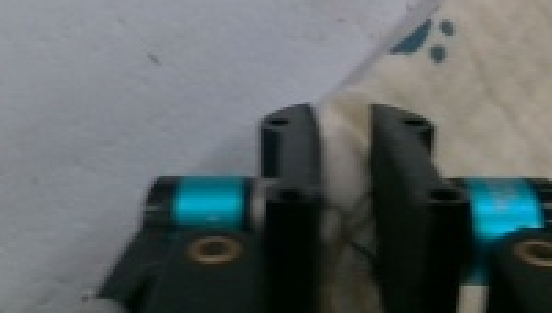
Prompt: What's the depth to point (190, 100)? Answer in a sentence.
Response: Point (190, 100) sits about 118 millimetres away.

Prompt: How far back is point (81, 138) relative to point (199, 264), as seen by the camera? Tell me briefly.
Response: About 44 millimetres further away.

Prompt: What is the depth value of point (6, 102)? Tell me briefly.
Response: Estimated at 111 millimetres.

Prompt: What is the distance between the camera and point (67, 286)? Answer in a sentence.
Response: It's roughly 102 millimetres from the lens.

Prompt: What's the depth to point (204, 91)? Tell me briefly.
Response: About 119 millimetres.

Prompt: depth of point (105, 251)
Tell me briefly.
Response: Somewhere near 105 millimetres.

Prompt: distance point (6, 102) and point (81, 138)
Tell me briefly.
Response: About 15 millimetres.

